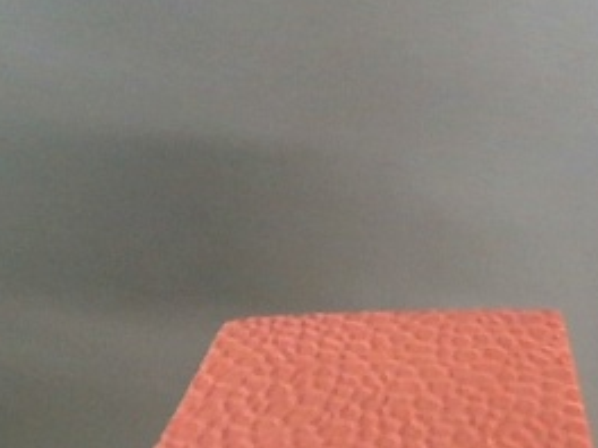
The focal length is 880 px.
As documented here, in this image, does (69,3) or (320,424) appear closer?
(320,424)

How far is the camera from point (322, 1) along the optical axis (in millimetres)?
295

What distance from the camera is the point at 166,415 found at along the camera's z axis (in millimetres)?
353

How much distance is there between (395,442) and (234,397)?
0.096 ft

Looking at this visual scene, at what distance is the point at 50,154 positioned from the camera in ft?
1.092

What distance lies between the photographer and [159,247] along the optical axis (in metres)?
0.334

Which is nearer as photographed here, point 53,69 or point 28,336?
point 53,69

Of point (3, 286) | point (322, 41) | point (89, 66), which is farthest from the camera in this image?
point (3, 286)

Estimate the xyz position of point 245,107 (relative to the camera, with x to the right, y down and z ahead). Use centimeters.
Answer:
(-1.7, -4.1, 31.2)

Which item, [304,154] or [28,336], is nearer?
[304,154]

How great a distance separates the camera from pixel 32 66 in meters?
0.324

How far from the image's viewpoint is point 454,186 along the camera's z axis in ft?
0.993

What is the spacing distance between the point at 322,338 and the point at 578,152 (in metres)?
0.166

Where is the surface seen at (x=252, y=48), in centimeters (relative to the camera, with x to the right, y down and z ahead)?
(-1.5, -6.0, 30.5)

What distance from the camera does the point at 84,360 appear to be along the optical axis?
35.4 centimetres

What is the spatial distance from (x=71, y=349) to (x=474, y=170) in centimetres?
16.9

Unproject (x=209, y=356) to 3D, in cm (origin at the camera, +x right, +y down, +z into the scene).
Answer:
(-1.5, 2.3, 15.6)

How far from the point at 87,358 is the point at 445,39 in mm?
182

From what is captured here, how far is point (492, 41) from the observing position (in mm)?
286

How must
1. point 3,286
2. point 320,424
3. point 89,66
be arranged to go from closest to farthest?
point 320,424, point 89,66, point 3,286

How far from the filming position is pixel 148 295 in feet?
1.118

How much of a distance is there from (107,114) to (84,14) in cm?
3.5

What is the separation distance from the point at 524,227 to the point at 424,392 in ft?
0.574
